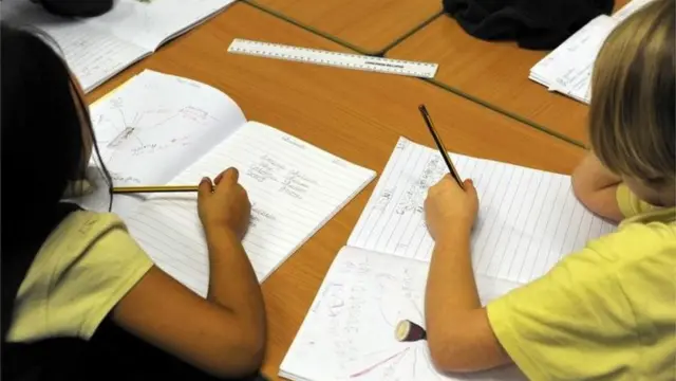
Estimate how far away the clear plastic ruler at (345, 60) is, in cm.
125.9
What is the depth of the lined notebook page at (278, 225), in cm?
102.0
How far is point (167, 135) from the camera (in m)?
1.140
